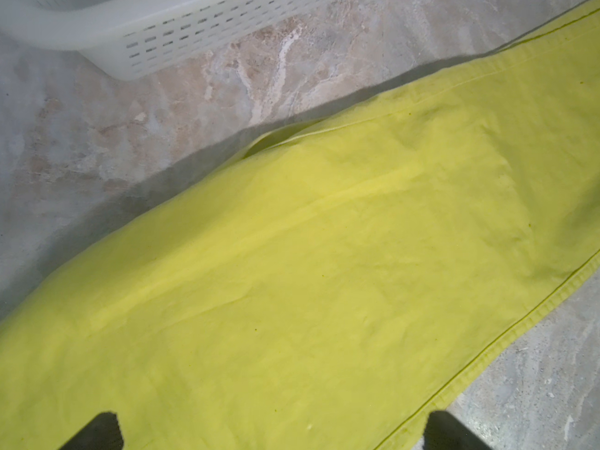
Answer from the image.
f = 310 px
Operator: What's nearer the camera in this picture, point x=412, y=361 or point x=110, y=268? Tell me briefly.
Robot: Closer: point x=110, y=268
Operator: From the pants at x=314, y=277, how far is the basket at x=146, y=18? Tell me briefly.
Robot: Best guess: 7.2 in.
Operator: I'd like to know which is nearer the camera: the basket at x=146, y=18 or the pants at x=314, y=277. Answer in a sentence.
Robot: It looks like the basket is nearer.
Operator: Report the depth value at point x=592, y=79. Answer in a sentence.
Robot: I'd say 14.0 in.
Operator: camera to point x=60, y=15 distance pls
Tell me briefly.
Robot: 4.9 in.
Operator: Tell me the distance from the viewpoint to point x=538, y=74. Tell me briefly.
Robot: 13.2 in from the camera.
